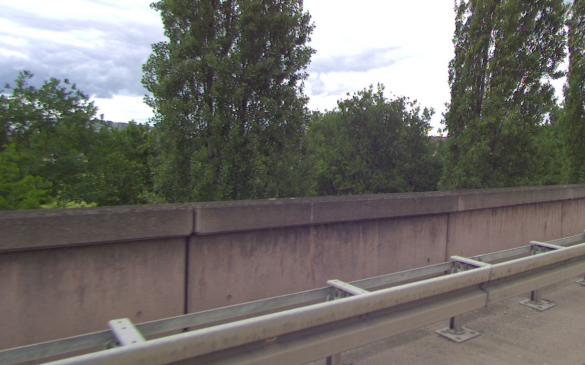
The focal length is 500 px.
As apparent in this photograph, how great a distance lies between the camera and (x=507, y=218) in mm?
6143

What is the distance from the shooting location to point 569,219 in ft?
23.9

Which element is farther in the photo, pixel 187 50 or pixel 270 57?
pixel 187 50

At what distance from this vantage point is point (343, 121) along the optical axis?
3728 centimetres

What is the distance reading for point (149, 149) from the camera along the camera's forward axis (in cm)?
1421

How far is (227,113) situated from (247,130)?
69 cm

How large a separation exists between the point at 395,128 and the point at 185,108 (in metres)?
20.8

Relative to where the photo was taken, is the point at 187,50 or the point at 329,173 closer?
the point at 187,50

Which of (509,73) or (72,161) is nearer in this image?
(509,73)

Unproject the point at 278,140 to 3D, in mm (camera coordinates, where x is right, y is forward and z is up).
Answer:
(-350, 13404, 1099)

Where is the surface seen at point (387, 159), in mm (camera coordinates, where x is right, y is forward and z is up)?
(7229, 36920, 1694)

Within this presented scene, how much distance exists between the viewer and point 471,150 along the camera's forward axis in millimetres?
17753

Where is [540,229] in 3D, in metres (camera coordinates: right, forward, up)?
(3.50, 6.67, -0.65)

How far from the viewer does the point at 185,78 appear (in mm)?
13890

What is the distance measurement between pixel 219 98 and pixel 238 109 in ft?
2.51

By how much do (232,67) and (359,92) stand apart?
24195 millimetres

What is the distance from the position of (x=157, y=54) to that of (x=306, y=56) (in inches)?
167

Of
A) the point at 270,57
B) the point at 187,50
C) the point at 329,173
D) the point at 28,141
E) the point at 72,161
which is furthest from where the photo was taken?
the point at 329,173

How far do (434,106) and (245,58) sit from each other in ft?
73.2

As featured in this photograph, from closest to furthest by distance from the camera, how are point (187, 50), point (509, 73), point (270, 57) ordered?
point (270, 57), point (187, 50), point (509, 73)

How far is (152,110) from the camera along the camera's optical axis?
13.5 meters

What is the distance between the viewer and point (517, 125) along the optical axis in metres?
18.2

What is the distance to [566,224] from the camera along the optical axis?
7.23 metres
